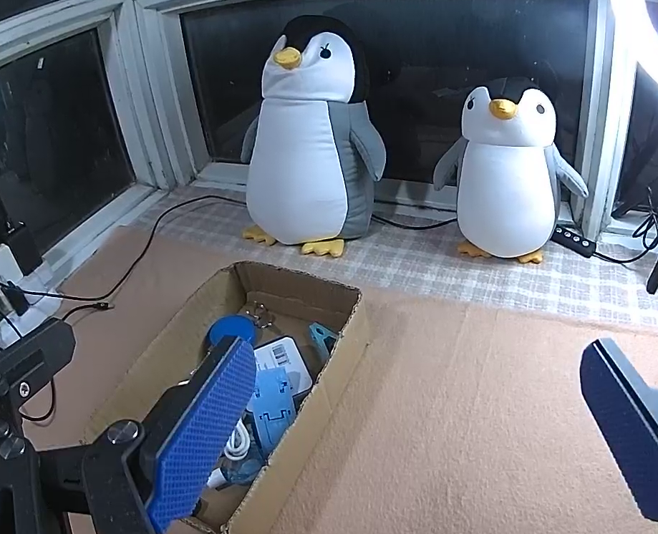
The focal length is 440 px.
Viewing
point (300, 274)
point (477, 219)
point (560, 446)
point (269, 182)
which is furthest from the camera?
point (269, 182)

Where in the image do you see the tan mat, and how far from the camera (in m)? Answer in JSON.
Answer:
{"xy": [557, 439], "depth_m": 0.320}

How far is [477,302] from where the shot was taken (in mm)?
469

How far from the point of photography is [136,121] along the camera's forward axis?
721mm

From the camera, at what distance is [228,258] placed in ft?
1.98

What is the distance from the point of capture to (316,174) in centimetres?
53.7

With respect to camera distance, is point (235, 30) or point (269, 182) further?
point (235, 30)

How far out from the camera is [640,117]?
0.42 meters

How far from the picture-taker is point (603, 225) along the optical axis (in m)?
0.50

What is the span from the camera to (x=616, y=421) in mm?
79

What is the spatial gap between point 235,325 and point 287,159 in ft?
0.69

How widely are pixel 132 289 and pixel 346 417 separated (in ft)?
1.19

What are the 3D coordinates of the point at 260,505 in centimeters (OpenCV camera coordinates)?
(-5.6, 17.3, 28.7)

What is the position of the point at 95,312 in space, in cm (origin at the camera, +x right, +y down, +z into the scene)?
(-32.7, 6.9, 55.3)

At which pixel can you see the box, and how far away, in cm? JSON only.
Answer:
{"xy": [299, 439], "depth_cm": 33.0}

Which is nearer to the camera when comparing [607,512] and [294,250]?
[607,512]

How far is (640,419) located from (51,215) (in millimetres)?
795

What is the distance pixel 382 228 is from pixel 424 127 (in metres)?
0.16

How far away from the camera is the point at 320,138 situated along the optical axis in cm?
51.8
